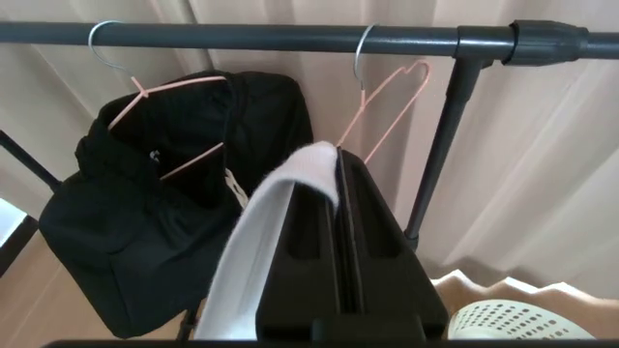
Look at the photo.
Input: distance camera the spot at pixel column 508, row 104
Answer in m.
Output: 0.578
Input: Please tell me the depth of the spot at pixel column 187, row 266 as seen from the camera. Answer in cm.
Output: 63.7
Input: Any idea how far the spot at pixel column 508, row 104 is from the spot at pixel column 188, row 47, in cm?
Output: 56.2
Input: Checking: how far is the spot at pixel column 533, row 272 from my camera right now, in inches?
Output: 43.1
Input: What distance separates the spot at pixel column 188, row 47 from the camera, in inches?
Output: 12.3
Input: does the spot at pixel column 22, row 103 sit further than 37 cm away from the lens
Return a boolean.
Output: true
